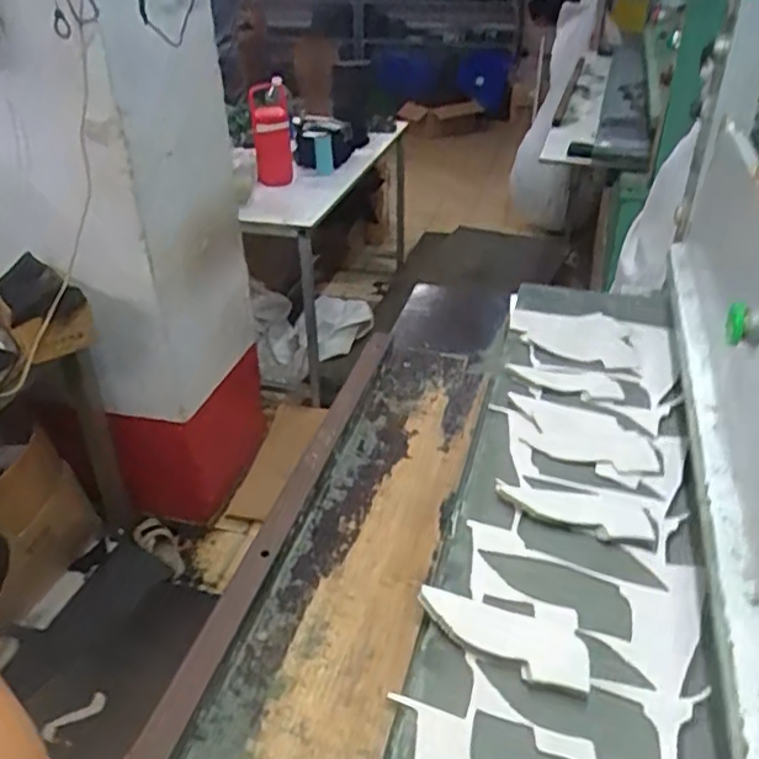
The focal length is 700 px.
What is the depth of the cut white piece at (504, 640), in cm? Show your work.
Edge pixels: (422, 607), (589, 653)
Real size ≈ 14.9 cm
Size in pixels = √((589 - 422)² + (653 - 607)²) = 173 px
Distance = focal length · real size / size in pixels = 700 · 14.9 / 173 = 60.3 cm
